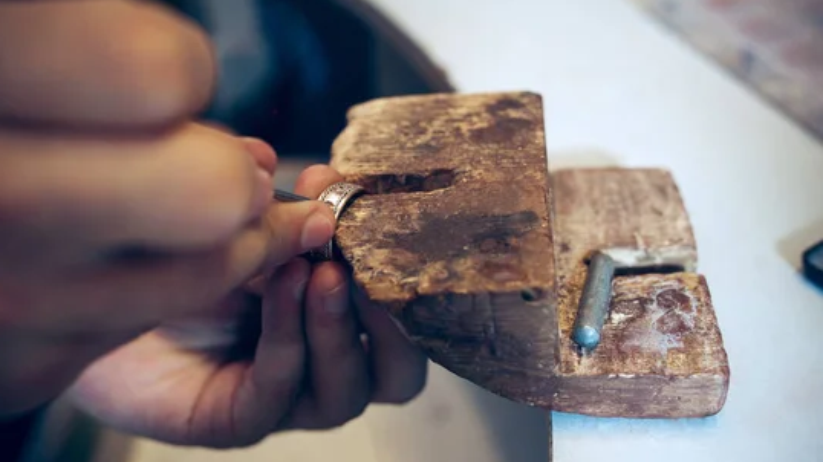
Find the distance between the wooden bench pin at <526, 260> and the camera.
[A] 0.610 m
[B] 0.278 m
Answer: [B] 0.278 m
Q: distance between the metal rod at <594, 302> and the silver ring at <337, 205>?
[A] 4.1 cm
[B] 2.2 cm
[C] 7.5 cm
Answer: [C] 7.5 cm
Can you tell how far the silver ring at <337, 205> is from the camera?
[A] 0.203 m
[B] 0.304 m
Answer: [B] 0.304 m
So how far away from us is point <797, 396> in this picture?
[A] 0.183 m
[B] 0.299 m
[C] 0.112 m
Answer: [B] 0.299 m
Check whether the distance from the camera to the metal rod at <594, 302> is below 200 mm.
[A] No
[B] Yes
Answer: [A] No
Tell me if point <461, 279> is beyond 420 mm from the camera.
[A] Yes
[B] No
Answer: [B] No
